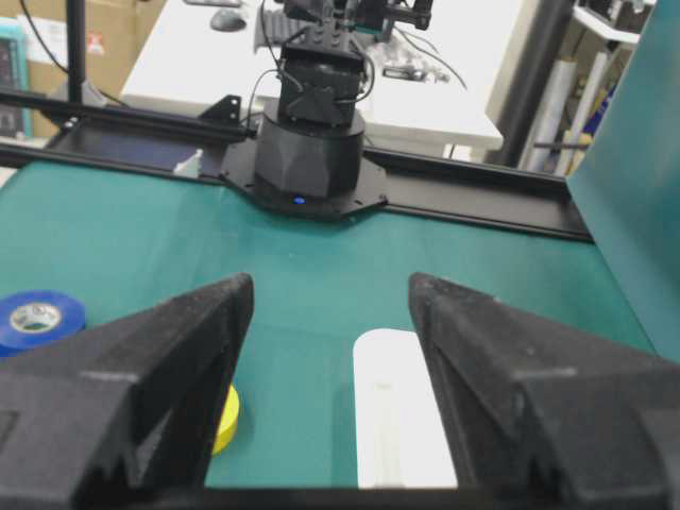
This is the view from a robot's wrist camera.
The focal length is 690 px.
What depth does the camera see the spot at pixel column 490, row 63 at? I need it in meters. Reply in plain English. In camera coordinates, the spot at pixel column 490, row 63 has a depth of 2.556 m.
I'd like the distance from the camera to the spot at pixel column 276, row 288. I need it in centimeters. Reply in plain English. The spot at pixel column 276, row 288 lies at roughly 66.2 cm from the camera.
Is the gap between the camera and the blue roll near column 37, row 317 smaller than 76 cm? yep
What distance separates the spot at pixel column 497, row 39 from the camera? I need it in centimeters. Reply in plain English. The depth of the spot at pixel column 497, row 39 is 251.0 cm.
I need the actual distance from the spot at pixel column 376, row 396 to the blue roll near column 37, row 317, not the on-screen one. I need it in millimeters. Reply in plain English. The segment joining the spot at pixel column 376, row 396 and the blue roll near column 37, row 317 has a length of 278 mm.
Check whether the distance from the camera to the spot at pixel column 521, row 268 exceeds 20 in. yep
